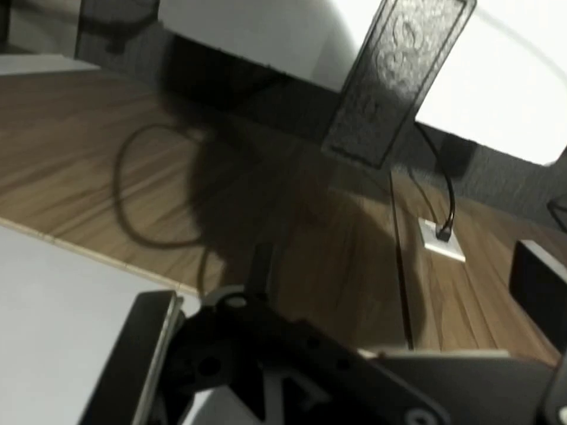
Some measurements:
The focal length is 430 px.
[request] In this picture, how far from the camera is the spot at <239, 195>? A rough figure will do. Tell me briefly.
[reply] The spot at <239, 195> sits 79 centimeters from the camera.
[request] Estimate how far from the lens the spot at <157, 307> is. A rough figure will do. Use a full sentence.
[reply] Looking through the camera, the spot at <157, 307> is about 11 centimeters away.
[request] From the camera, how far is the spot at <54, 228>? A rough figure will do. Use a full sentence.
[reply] In this image, the depth of the spot at <54, 228> is roughly 54 centimeters.
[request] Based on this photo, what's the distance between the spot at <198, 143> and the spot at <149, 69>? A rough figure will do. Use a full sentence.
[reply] The direct distance between the spot at <198, 143> and the spot at <149, 69> works out to 53 centimeters.
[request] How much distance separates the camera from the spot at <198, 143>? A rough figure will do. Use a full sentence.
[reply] Measured from the camera, the spot at <198, 143> is 100 centimeters away.
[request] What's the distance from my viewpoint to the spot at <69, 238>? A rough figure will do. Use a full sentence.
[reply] Relative to the camera, the spot at <69, 238> sits at a depth of 53 centimeters.
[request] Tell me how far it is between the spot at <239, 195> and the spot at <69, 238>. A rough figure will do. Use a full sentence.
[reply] The spot at <239, 195> and the spot at <69, 238> sit about 32 centimeters from each other.
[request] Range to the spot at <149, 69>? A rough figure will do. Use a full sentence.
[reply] The camera is separated from the spot at <149, 69> by 139 centimeters.
